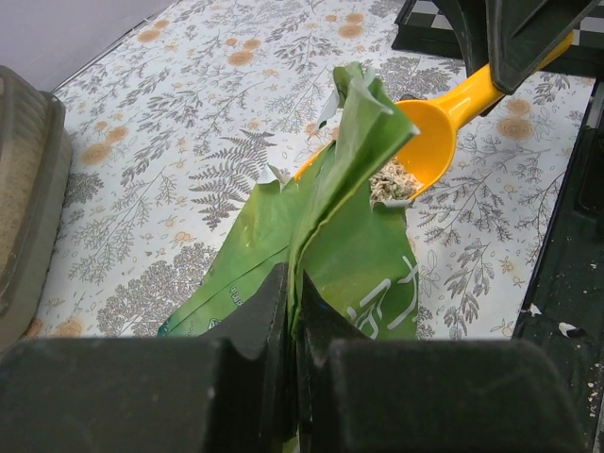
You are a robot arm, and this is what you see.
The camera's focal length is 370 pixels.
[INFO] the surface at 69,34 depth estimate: 24.0 inches
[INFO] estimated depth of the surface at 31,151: 15.3 inches
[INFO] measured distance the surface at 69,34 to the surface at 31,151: 13.5 inches
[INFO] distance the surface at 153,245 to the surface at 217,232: 2.8 inches
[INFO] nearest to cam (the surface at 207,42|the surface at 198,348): The surface at 198,348
